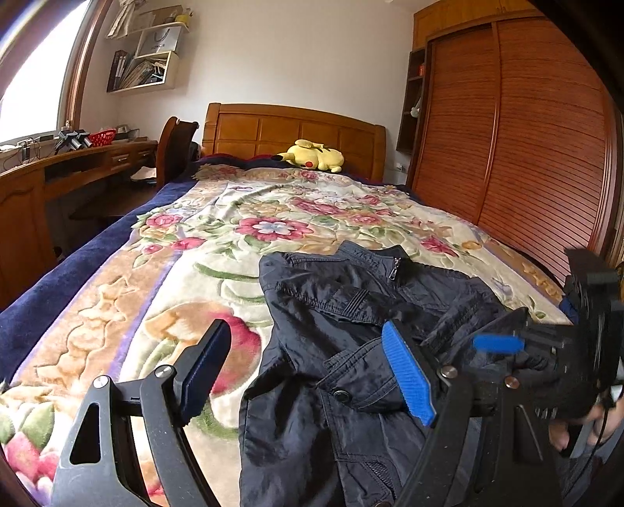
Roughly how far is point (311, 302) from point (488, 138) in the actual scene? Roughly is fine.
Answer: Roughly 126 cm.
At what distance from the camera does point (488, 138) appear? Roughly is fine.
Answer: 84 cm or so.
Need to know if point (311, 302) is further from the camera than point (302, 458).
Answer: yes
